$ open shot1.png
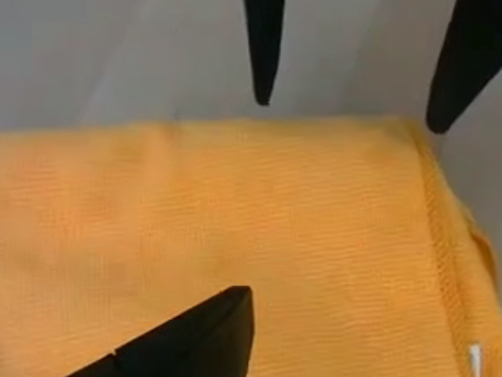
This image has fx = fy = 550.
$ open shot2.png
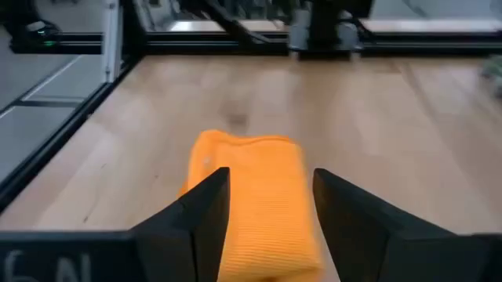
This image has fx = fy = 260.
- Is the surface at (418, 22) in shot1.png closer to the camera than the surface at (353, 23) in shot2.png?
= yes
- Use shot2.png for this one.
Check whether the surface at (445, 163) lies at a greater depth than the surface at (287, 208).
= yes
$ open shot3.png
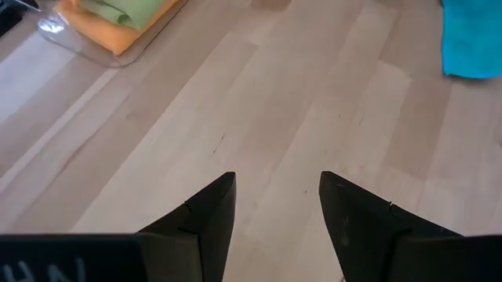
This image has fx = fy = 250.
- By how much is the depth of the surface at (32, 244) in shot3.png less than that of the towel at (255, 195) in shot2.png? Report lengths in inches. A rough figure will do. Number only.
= 8
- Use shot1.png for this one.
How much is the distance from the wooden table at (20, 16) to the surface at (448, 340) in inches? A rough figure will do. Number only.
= 9
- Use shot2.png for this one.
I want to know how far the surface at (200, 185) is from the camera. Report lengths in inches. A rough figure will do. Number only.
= 4
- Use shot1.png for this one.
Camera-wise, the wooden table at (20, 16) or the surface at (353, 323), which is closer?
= surface at (353, 323)
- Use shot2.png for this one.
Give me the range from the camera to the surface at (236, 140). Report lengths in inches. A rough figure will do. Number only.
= 11
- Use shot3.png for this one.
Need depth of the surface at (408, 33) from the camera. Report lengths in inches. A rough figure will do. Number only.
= 13
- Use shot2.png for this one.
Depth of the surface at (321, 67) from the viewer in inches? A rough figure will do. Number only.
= 18
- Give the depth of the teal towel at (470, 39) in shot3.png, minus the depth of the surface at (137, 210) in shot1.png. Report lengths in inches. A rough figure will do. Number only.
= 5
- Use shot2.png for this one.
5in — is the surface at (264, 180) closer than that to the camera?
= no
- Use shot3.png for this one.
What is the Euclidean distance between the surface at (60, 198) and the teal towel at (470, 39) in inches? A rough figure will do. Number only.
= 20
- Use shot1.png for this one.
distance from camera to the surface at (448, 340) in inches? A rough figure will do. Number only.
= 7
